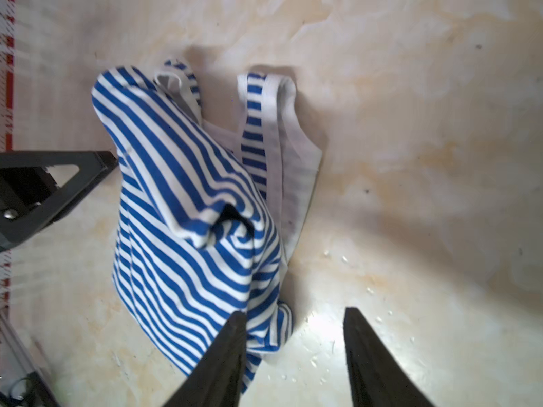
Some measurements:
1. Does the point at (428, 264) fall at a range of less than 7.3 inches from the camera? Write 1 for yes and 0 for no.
1
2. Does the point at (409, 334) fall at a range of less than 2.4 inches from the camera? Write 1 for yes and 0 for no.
0
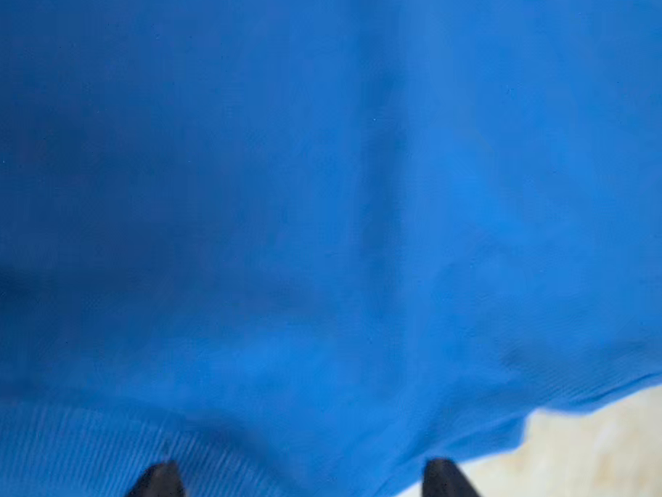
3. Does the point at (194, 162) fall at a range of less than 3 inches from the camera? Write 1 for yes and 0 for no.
0
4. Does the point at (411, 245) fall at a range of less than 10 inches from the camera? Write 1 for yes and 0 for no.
1
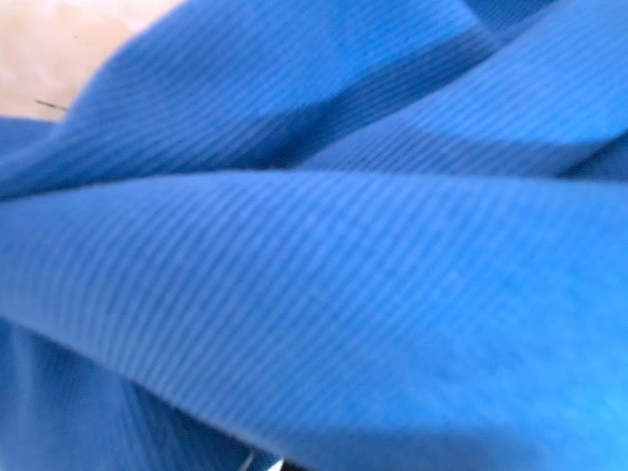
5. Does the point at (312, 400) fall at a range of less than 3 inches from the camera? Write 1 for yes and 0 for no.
1
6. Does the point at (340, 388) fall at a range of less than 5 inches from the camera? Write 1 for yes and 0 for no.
1
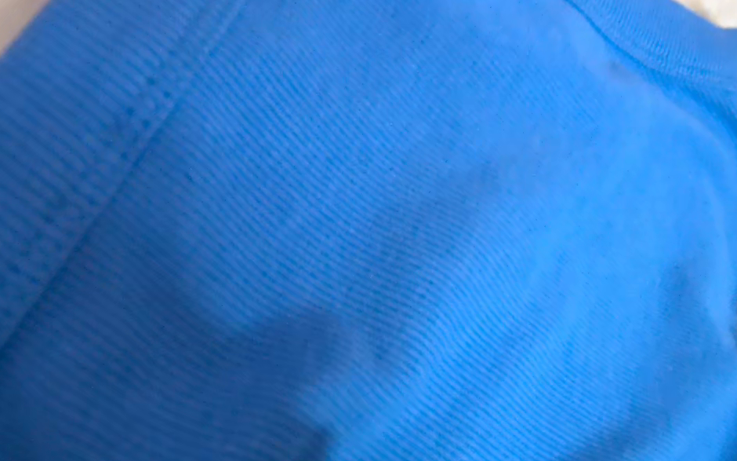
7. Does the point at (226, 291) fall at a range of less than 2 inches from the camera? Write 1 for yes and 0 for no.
0
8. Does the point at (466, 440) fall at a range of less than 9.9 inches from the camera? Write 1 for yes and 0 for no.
1
